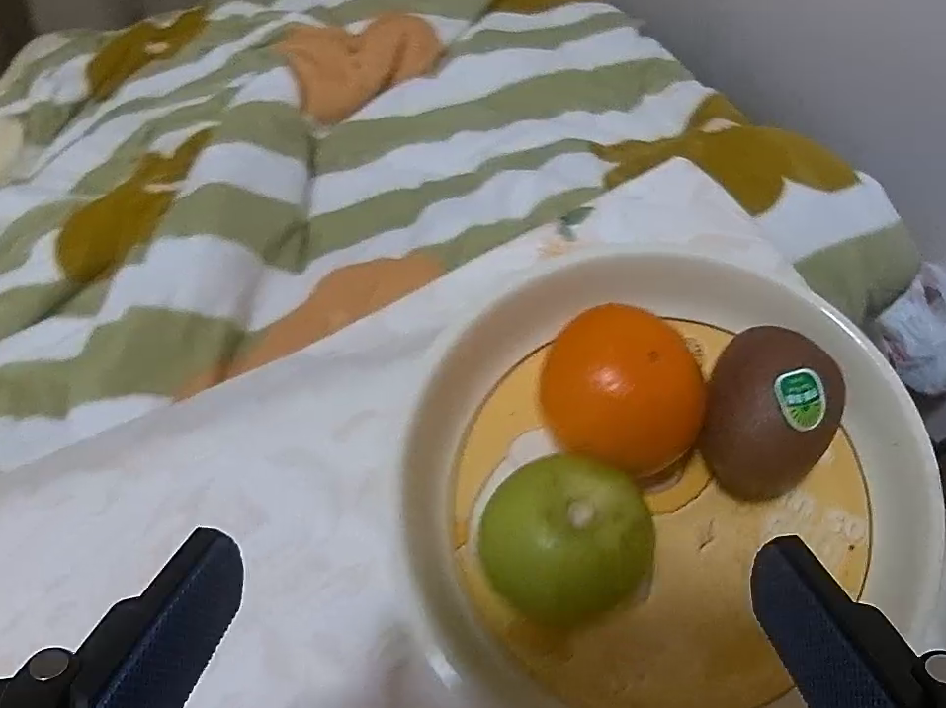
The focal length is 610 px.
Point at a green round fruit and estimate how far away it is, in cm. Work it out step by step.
Pixel: (566, 535)
Endpoints: (487, 577), (644, 499)
Apparent size = sqrt((644 - 487)**2 + (577 - 499)**2) = 175 px
True size ~ 4.9 cm
Distance from the camera = focal length * true size / apparent size = 610 * 4.9 / 175 = 17.1 cm
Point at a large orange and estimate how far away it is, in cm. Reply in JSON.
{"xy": [622, 393], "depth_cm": 18.3}
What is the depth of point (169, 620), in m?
0.077
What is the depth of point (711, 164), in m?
0.459
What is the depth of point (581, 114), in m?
0.634
